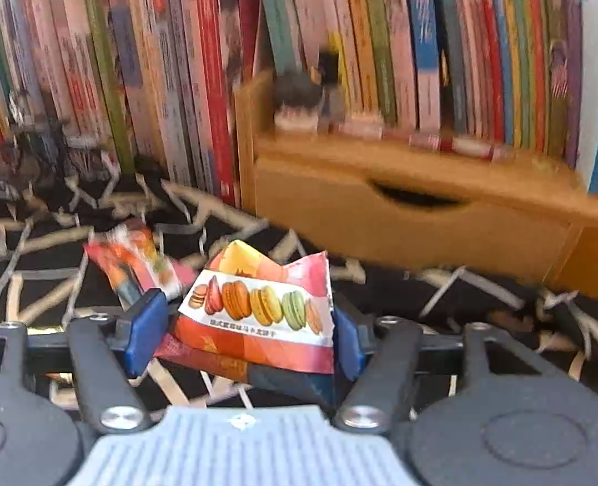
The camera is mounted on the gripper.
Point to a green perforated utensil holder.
not visible
Find the wooden drawer box. Give the pixel, then the depth in centimetres.
(x=416, y=212), 27.2 cm
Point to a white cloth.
white cloth not visible
Where in the image can you see an orange-red wrapper?
(x=132, y=262)
Give me the depth of the crumpled macaron wrapper. Give it in centimetres. Leave out the unit.
12.1
How far away does the point at (x=419, y=89) sit from the point where this was shot? Give it in centimetres. Leave out the unit.
28.2
